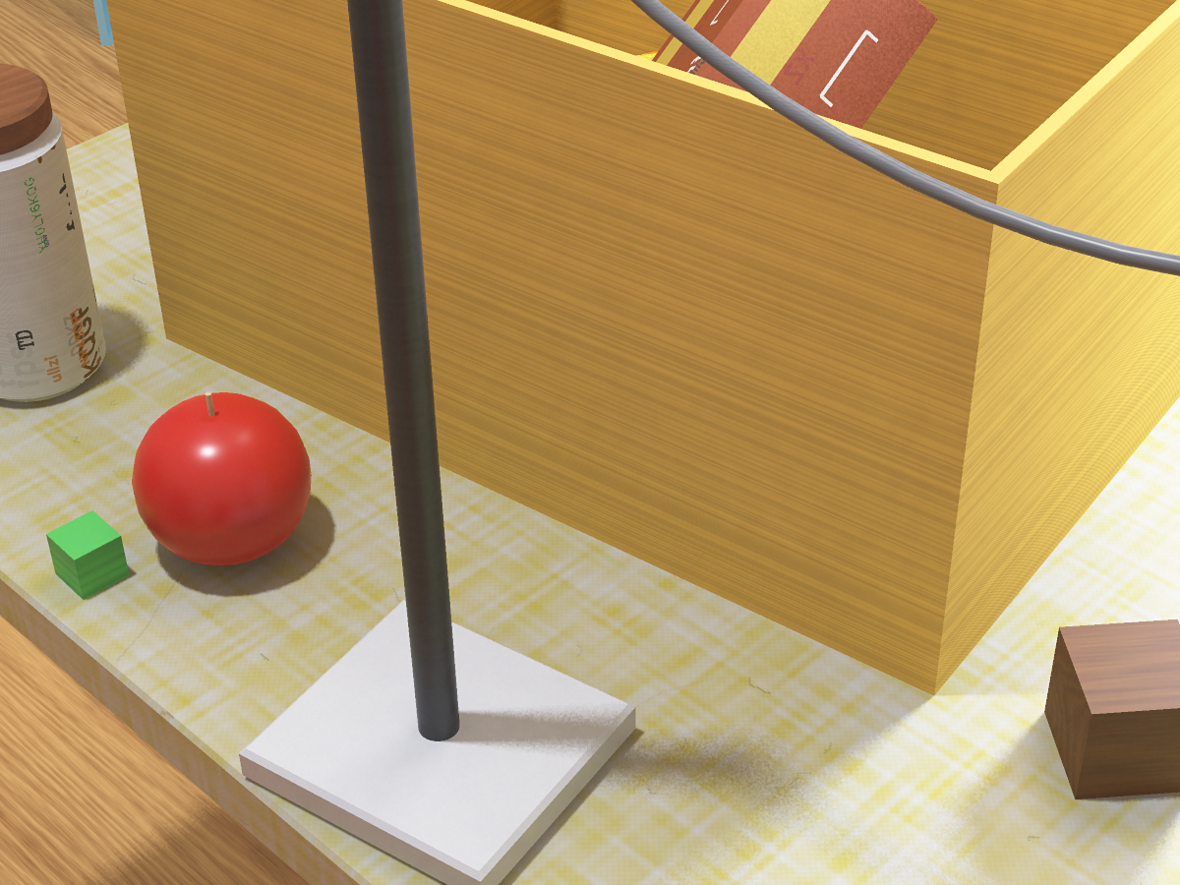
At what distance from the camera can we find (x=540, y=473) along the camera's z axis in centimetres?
82.9

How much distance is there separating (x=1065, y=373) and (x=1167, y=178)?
0.086m

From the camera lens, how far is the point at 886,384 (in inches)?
27.18

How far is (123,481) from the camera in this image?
0.863m

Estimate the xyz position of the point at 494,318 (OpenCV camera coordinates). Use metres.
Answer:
(-0.037, -0.048, 0.796)

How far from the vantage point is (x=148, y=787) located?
153.1cm

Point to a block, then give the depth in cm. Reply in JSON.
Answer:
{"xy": [1117, 707], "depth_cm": 69.2}

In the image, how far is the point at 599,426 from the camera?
31.16 inches

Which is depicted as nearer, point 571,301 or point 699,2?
point 571,301

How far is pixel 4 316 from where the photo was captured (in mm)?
872

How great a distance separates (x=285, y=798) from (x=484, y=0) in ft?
1.572

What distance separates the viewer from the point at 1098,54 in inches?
36.00

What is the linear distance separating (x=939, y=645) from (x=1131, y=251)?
0.999 feet

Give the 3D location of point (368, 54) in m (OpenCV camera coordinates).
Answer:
(-0.060, -0.106, 0.555)

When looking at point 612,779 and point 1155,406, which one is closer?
point 612,779

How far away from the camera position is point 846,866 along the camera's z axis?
69.4 cm

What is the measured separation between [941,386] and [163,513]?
0.998ft

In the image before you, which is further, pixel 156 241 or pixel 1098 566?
pixel 156 241
